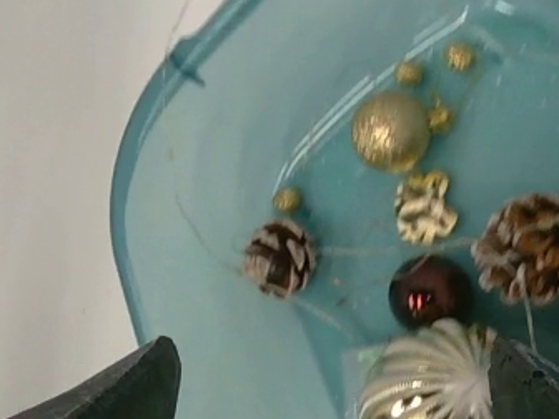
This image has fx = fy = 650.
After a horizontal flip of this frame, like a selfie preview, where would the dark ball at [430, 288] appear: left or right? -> Left.
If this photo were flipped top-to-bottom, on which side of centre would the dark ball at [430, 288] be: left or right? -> Right.
